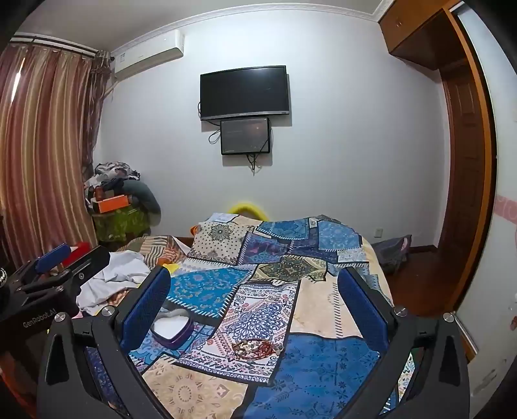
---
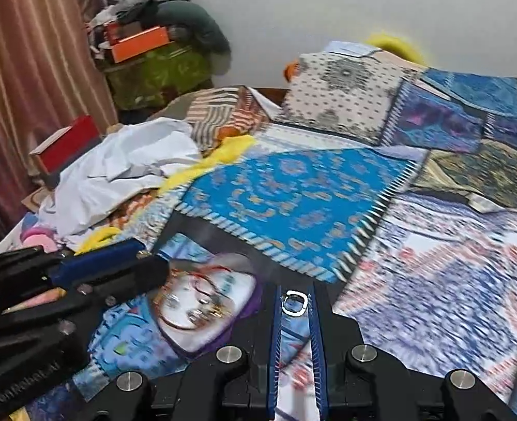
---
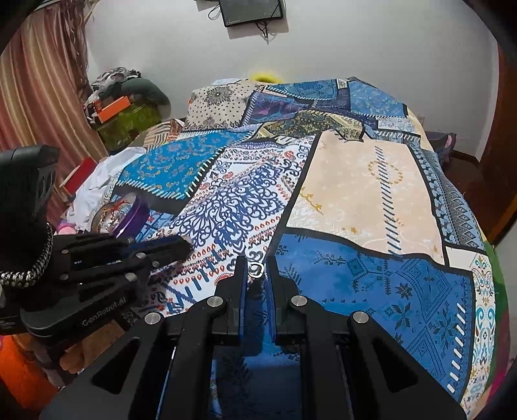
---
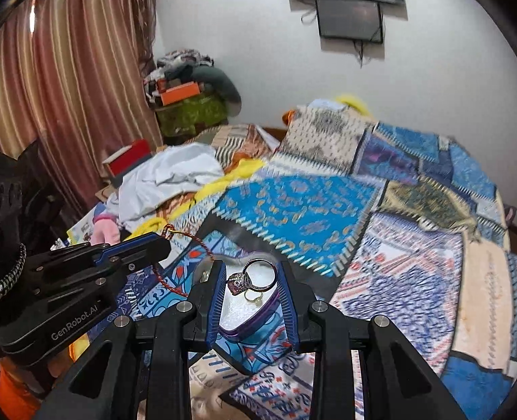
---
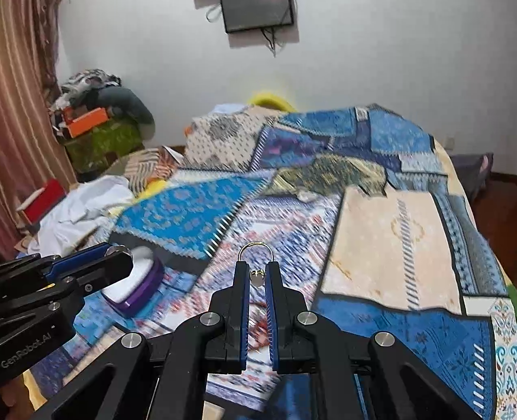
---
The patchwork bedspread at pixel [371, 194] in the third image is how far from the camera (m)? Roughly 0.197 metres.
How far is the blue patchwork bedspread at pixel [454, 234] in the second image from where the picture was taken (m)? Roughly 0.270 metres.
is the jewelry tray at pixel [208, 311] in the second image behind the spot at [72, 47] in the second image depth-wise Nope.
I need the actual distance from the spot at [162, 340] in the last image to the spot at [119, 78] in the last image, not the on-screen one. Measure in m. Roughly 2.030 metres.
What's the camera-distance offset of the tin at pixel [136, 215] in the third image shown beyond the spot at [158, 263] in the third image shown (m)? Roughly 0.114 metres.
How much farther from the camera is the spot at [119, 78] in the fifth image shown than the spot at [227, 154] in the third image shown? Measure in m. 1.165 metres.
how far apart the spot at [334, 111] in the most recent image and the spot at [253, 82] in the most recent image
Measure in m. Roughly 0.773 metres.
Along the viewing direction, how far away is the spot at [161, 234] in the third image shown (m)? Roughly 0.193 metres.
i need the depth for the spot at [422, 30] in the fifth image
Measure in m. Roughly 0.916 metres.
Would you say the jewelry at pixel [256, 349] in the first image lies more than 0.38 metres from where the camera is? Nope.
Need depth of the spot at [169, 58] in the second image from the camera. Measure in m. Roughly 1.449 metres.
